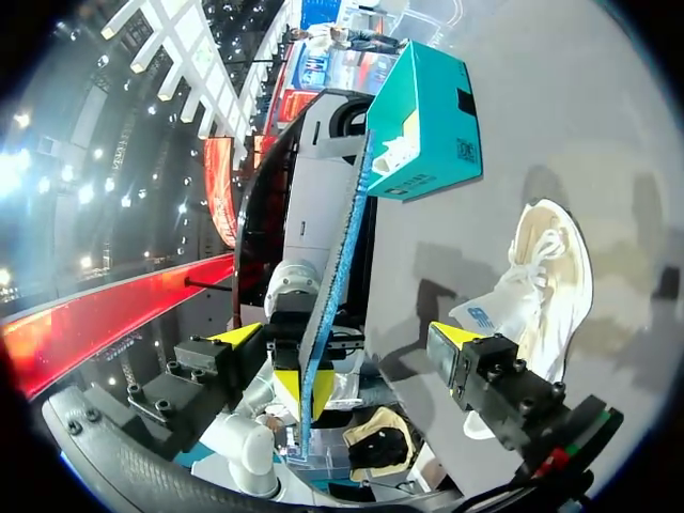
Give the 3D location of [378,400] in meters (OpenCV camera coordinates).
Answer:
(0.171, 0.830, 1.008)

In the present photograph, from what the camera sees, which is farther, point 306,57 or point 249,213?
point 306,57

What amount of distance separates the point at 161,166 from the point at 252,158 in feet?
8.653

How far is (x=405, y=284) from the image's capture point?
25.30 inches

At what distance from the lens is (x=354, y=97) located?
105.16 inches

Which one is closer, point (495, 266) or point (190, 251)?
point (495, 266)

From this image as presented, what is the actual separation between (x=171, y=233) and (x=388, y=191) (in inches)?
236.94

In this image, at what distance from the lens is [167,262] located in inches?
174.29

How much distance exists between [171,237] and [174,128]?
2783 mm

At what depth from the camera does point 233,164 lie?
18.024 ft

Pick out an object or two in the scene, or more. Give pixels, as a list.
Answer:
- insole (340, 289)

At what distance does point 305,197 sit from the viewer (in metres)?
2.548

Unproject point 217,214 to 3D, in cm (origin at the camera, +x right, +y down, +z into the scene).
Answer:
(-341.6, -84.1, 524.8)

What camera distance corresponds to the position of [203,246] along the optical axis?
558.2 cm

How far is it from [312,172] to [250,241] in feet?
3.565

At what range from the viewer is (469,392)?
0.209 feet

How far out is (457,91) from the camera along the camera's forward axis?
33.4cm

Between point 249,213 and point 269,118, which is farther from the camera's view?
point 269,118
